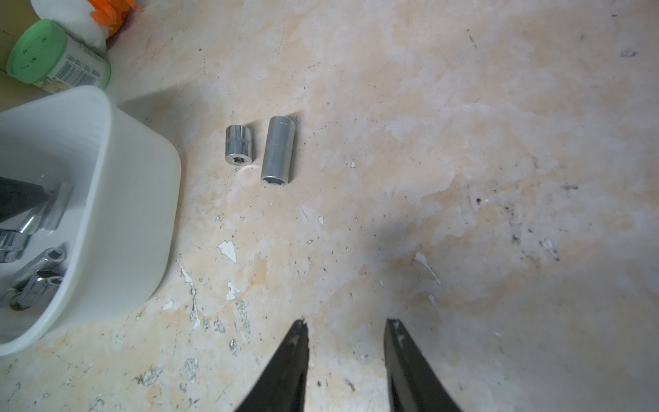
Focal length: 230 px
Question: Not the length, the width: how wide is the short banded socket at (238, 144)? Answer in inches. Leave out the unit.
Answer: 0.8

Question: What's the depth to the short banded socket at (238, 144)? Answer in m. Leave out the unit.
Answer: 0.180

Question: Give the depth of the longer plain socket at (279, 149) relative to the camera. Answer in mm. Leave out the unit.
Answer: 168

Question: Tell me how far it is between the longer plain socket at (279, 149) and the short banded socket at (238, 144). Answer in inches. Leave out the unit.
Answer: 1.5

